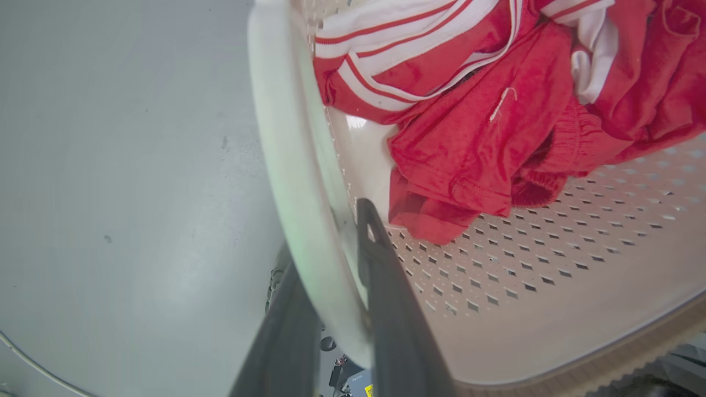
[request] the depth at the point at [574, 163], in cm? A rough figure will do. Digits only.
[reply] 23
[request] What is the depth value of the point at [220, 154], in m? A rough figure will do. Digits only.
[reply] 0.44
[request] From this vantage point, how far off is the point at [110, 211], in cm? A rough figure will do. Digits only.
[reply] 43
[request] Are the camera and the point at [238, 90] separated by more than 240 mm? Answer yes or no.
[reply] Yes
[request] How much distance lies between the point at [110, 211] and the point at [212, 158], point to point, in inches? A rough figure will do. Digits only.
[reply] 8
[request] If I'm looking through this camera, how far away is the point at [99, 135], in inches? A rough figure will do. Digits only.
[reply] 16
